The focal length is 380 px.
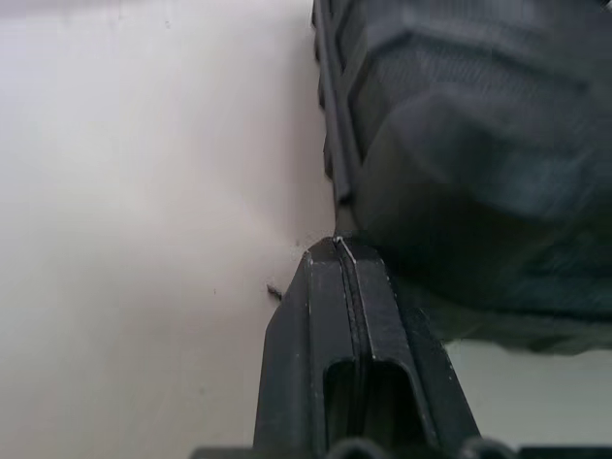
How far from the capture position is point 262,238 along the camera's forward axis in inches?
4.84

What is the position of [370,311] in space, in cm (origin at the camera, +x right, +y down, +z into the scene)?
(1.0, 1.4, 6.3)

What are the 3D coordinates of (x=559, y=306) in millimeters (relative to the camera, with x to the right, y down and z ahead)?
(53, 16, 80)

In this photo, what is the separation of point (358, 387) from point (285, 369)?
12mm

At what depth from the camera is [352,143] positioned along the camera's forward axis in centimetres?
10.1

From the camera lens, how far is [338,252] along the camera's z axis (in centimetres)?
7.6

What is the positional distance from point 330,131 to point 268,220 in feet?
0.120

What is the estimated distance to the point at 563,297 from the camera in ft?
0.262

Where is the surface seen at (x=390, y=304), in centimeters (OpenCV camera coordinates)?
(1.4, 1.3, 6.5)

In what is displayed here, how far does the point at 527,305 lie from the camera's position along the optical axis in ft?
0.261

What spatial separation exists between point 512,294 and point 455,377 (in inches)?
1.10

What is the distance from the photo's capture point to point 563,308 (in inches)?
3.17

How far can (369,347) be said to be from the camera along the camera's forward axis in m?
0.059

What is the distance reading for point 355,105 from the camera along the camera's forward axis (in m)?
0.105

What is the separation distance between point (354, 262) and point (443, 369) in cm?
2.3

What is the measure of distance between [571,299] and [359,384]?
0.053m

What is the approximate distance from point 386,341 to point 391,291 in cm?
1.0

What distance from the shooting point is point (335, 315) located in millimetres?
62
